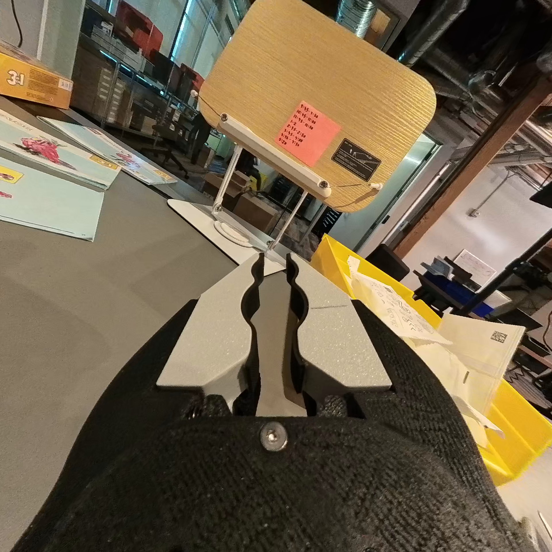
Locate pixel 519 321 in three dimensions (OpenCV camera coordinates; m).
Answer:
(2.052, 0.387, 1.953)

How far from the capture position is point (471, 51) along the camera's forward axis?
8.556 feet

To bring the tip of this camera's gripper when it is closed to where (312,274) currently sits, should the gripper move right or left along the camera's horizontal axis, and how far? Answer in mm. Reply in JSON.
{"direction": "right", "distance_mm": 18}

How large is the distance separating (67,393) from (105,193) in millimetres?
282

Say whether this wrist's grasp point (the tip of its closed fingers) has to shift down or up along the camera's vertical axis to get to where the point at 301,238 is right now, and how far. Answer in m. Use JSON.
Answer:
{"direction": "up", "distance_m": 0.718}

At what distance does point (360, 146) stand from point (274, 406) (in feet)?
1.26

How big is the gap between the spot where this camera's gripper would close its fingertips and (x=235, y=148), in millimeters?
341

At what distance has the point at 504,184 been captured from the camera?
4.07 metres

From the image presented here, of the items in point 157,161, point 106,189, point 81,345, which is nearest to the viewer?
point 81,345

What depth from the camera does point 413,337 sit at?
0.801 ft

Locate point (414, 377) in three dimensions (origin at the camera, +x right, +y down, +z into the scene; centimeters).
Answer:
(3.9, 2.9, 6.6)

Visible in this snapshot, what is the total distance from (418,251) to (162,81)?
519.5 centimetres

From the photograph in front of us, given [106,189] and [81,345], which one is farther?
[106,189]

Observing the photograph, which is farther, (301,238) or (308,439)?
(301,238)

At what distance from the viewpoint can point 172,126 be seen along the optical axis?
13.003 ft

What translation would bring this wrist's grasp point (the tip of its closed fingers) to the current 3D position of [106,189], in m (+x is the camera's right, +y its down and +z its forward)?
(-0.236, -0.107, 0.170)

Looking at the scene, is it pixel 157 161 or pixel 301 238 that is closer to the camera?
pixel 157 161

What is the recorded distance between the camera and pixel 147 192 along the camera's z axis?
39.3 centimetres

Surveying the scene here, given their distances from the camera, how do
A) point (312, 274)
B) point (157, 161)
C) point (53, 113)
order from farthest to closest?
point (157, 161) > point (53, 113) > point (312, 274)

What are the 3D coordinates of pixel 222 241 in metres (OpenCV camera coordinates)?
(-0.091, -0.059, 0.397)

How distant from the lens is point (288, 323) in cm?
30.3

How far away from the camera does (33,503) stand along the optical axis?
9.0cm

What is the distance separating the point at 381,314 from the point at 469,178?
9.904ft

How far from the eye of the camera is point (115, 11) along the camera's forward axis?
287.4cm

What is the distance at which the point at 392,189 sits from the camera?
3931 mm

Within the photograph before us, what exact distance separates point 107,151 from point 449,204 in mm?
3030

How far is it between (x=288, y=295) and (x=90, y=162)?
37.4 centimetres
